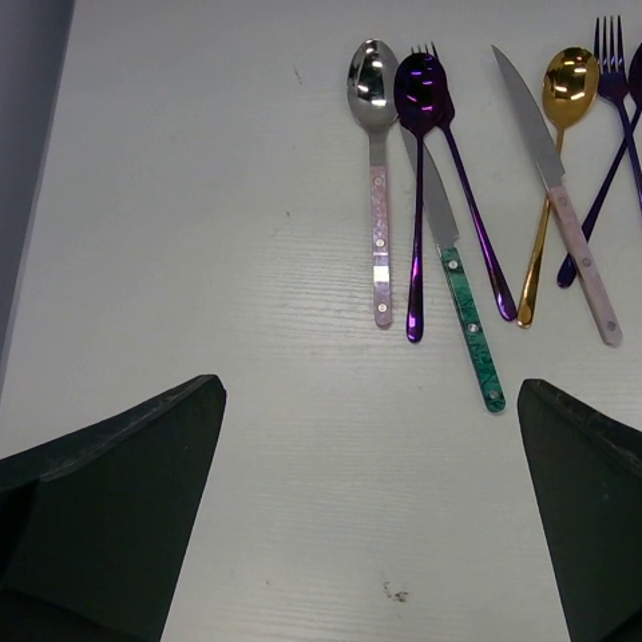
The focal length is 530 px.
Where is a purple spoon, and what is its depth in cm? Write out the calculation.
Position in the image: (419, 79)
Edge pixels: (420, 52), (420, 339)
Span in the image = 339 − 52 = 287 px
Actual span ≈ 20.3 cm
Depth = focal length × actual span ÷ span in the image = 530 × 20.3 ÷ 287 = 37.5 cm
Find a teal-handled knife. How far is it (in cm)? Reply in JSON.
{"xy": [438, 207], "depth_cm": 37.2}
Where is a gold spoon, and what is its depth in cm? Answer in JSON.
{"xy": [571, 79], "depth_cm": 36.3}
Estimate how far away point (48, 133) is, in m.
0.41
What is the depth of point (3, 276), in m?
0.40
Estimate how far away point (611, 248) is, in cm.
36.2
